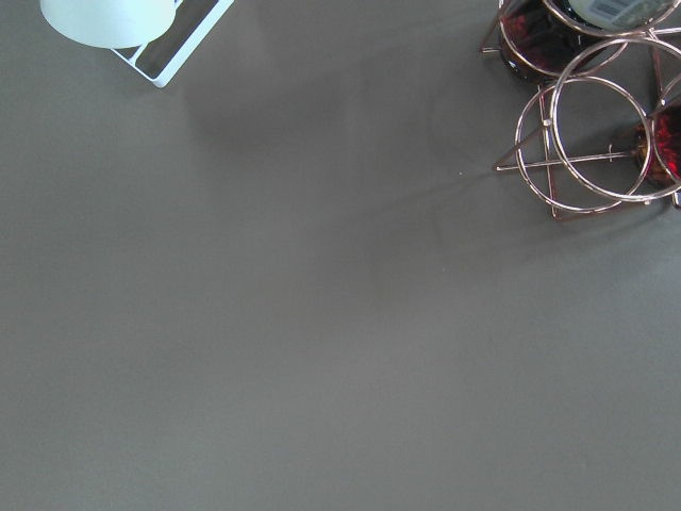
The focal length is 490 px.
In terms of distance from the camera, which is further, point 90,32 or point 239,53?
point 239,53

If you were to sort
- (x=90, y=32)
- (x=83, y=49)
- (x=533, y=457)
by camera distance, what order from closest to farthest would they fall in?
(x=90, y=32) < (x=533, y=457) < (x=83, y=49)

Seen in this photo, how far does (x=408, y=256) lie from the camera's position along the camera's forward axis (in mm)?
375

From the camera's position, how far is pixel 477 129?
0.377 m

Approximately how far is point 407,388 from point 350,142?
0.191 m

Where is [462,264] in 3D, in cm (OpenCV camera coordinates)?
(9.2, 0.5, 37.3)

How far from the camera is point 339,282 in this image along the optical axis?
0.376 meters

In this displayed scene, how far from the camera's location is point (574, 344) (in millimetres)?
368

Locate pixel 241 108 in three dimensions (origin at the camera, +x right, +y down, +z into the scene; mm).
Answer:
(-78, -117, 385)

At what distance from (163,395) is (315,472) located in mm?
129

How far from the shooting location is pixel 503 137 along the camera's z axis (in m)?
0.377

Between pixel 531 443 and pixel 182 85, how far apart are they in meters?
0.380

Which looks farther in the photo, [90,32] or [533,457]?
[533,457]

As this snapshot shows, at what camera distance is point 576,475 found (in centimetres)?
36.4

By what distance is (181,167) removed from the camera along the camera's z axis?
0.385 meters

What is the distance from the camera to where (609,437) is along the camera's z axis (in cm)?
36.4

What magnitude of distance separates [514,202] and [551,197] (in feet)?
0.091

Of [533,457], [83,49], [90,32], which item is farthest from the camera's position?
[83,49]

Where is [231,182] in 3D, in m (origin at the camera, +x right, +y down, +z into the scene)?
(-0.085, -0.059, 0.383)

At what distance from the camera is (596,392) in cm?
36.6

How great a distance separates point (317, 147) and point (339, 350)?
156 millimetres

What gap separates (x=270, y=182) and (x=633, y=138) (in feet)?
0.904
